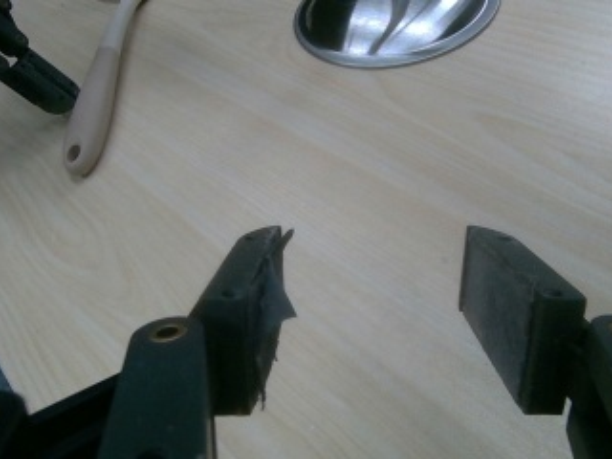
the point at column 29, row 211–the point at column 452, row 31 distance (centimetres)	29.3
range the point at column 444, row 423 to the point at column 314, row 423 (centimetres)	5.1
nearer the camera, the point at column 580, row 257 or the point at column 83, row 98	point at column 580, row 257
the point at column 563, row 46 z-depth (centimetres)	22.9
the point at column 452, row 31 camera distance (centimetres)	25.2
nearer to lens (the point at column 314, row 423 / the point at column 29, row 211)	point at column 314, row 423
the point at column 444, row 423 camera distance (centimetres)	15.5
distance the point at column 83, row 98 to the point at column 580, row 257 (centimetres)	32.5
